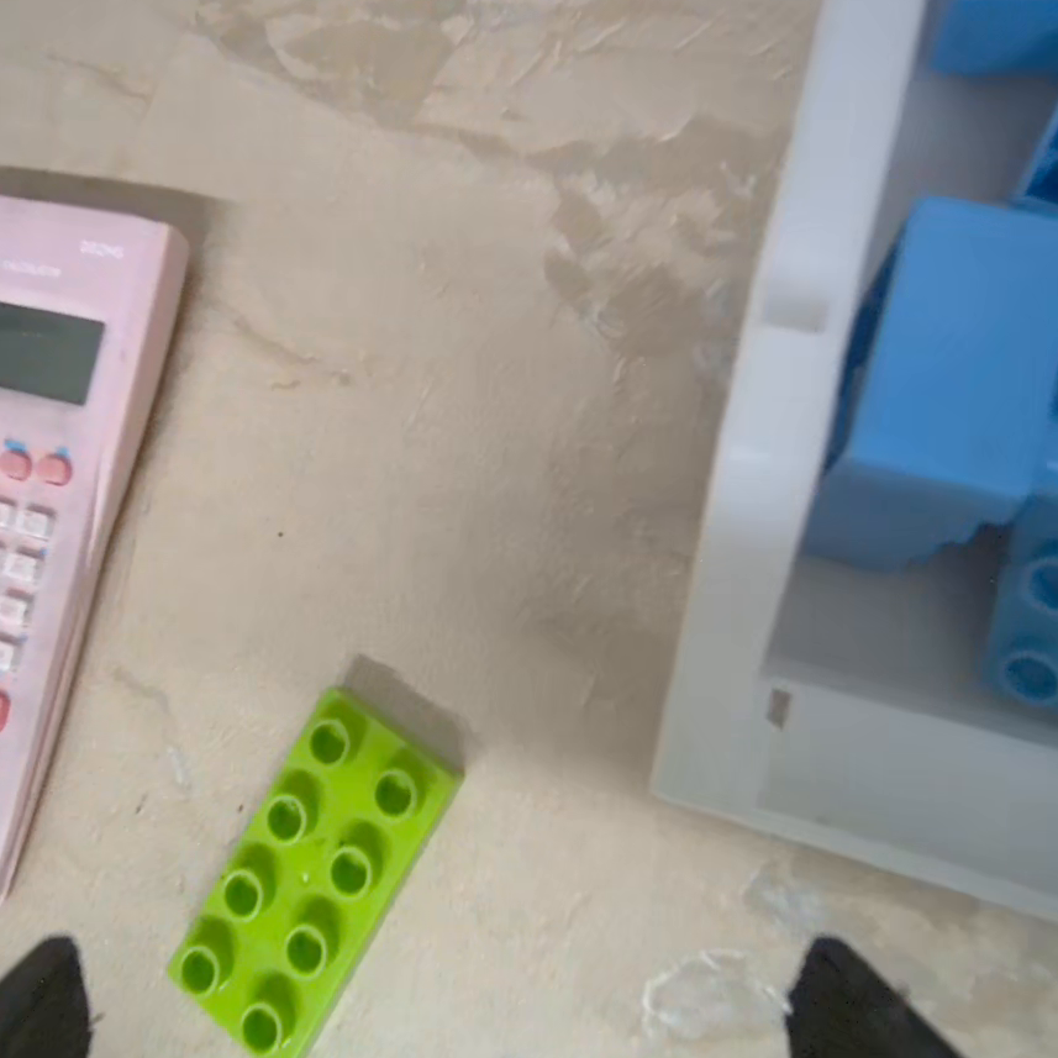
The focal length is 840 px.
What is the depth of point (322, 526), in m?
0.185
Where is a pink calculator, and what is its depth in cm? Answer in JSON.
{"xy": [14, 325], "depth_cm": 19.4}
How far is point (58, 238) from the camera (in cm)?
19.3
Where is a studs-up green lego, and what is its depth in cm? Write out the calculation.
Location: (359, 799)
Edge pixels: (226, 1029), (395, 732)
Span in the image = sqrt((395 - 226)^2 + (1029 - 732)^2) = 342 px
Physical span: about 6.3 cm
Distance = focal length * physical span / span in the image = 840 * 6.3 / 342 = 15.5 cm
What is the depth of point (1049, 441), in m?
0.095
